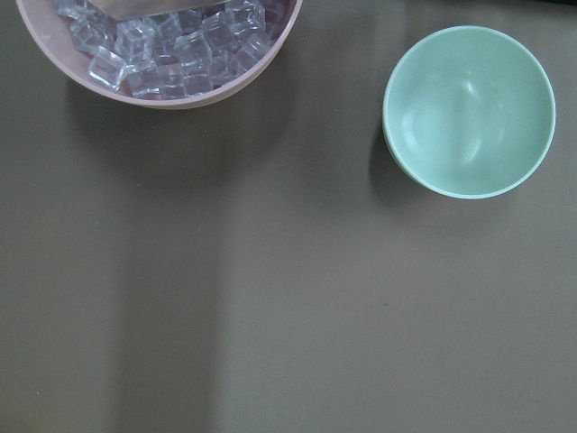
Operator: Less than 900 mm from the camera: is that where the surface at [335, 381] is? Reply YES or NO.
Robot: YES
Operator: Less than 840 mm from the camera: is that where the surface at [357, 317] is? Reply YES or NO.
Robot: YES
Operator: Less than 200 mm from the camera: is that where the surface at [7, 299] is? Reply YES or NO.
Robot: NO
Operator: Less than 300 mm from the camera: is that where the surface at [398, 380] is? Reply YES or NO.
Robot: NO
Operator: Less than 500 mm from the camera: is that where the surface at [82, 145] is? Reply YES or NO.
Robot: YES
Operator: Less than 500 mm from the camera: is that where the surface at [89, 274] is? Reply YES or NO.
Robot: YES
